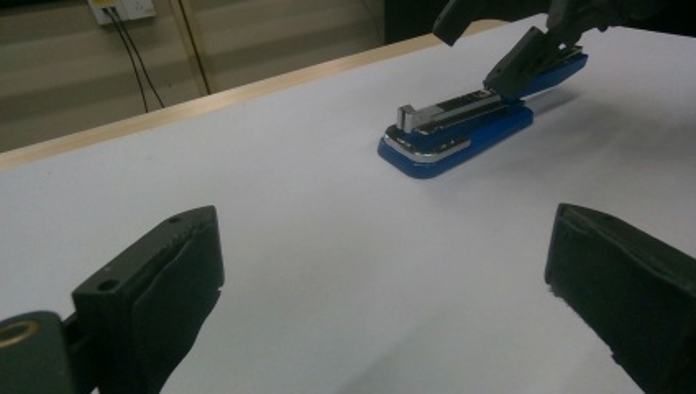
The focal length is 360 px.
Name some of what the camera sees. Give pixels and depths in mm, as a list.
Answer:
- stapler (455, 133): 265 mm

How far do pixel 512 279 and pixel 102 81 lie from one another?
54.51 inches

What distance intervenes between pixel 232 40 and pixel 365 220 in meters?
1.376

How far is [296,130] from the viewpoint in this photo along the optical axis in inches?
12.48

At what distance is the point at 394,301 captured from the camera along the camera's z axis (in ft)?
0.578

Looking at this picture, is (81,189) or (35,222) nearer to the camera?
(35,222)

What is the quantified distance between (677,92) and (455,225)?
0.290m

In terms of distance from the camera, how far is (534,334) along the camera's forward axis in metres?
0.158

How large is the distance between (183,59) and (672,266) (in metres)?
1.484

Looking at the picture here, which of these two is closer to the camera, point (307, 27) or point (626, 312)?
point (626, 312)

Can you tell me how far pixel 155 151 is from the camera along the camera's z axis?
30.3 centimetres

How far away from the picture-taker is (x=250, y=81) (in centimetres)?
147.8

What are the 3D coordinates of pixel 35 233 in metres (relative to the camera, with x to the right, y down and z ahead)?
(-0.205, 0.024, 0.232)

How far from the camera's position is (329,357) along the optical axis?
0.157 meters

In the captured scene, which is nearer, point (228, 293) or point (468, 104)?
point (228, 293)

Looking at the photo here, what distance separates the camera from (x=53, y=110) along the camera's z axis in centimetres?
111.3

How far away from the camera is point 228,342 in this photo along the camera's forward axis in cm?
16.5

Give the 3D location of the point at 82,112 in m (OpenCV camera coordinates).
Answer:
(-0.872, -0.279, 1.161)
